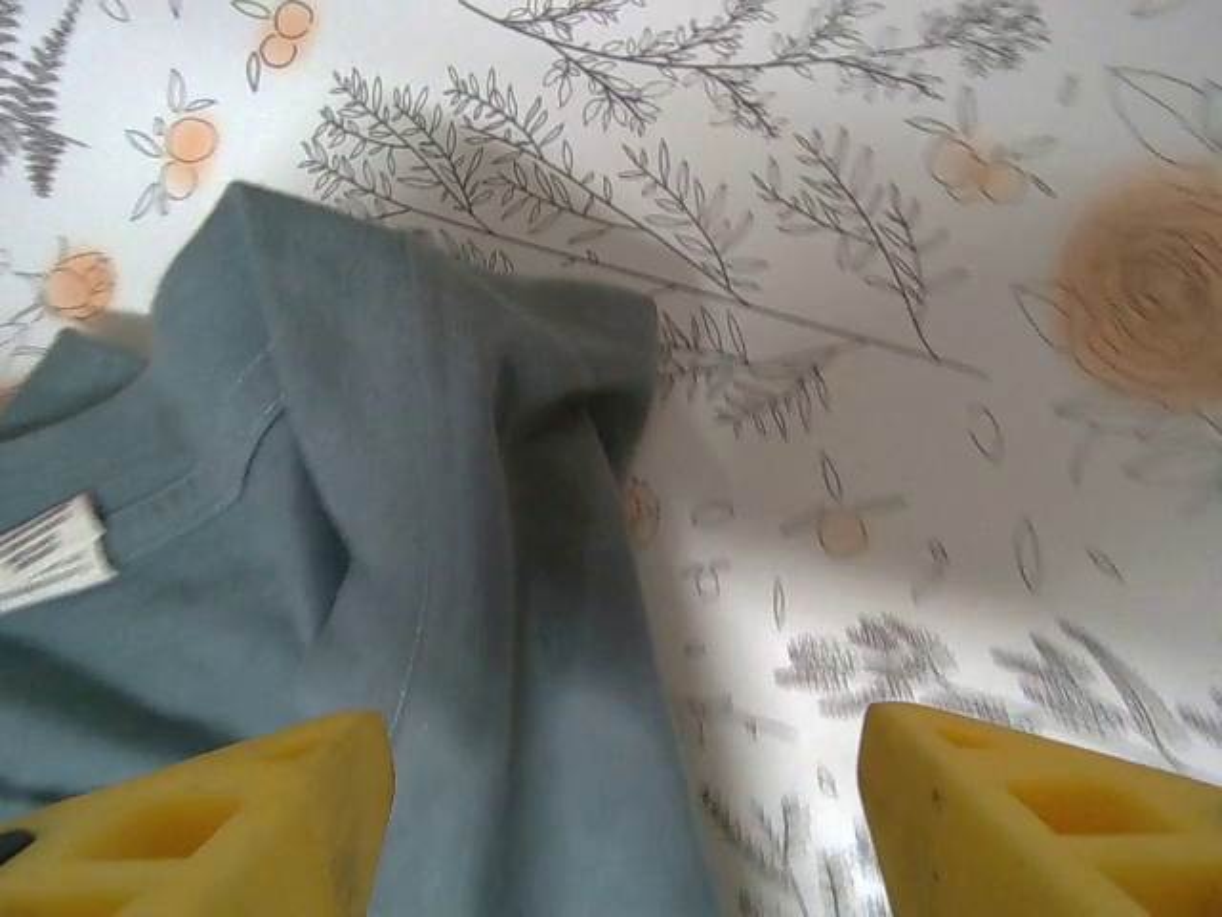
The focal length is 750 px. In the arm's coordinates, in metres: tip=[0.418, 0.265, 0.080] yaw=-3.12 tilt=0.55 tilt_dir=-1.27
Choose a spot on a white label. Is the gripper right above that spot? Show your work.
White label: at (52, 554)
Going straight down, the gripper lands at: (662, 675)
Gap right in the image ≈ -0.125 m
Gap up in the image ≈ 0.023 m
Image right, in the arm's axes = (cos(yaw), sin(yaw)) = (cos(-3.12), sin(-3.12)) = (-1.000, -0.022)
Image up, in the arm's axes = (-sin(yaw), cos(yaw)) = (0.022, -1.000)
Move = gap right × image right + gap up × image up = -0.125 × (-1.000, -0.022) + 0.023 × (0.022, -1.000) = (0.126, -0.020) m
New position = tip + move = (0.418, 0.265) + (0.126, -0.020) = (0.544, 0.245) m
Length of the move = √(0.126² + (-0.020)²) = 0.128 m
Lined up (within 0.02 m)? 0.128 ≥ 0.02, so no
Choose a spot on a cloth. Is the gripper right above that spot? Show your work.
Cloth: at (354, 476)
Going straight down, the gripper lands at: (662, 675)
Gap right in the image ≈ -0.049 m
Gap up in the image ≈ 0.036 m
Image right, in the arm's axes = (cos(yaw), sin(yaw)) = (cos(-3.12), sin(-3.12)) = (-1.000, -0.022)
Image up, in the arm's axes = (-sin(yaw), cos(yaw)) = (0.022, -1.000)
Move = gap right × image right + gap up × image up = -0.049 × (-1.000, -0.022) + 0.036 × (0.022, -1.000) = (0.050, -0.035) m
New position = tip + move = (0.418, 0.265) + (0.050, -0.035) = (0.468, 0.230) m
Length of the move = √(0.050² + (-0.035)²) = 0.061 m
Lined up (within 0.02 m)? 0.061 ≥ 0.02, so no
